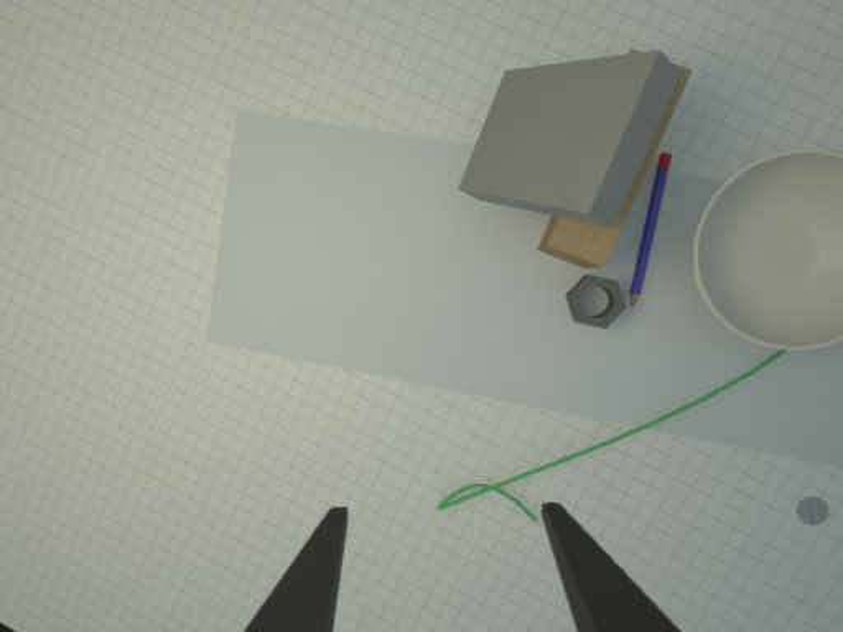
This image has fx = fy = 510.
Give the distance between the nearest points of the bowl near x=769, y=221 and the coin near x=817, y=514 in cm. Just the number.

13.6

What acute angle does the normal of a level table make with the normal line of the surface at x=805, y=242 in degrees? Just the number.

2

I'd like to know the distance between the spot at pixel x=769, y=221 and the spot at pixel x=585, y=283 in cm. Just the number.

14.8

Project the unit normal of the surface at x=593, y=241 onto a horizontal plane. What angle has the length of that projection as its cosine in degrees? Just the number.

90

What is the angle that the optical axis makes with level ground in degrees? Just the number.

82

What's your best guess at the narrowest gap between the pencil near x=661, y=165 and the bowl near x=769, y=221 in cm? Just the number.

3.0

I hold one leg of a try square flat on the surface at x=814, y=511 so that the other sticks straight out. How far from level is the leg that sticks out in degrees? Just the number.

90

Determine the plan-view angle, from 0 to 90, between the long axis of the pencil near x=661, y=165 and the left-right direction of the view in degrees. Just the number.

80

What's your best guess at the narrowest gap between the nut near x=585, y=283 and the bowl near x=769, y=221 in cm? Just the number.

5.0

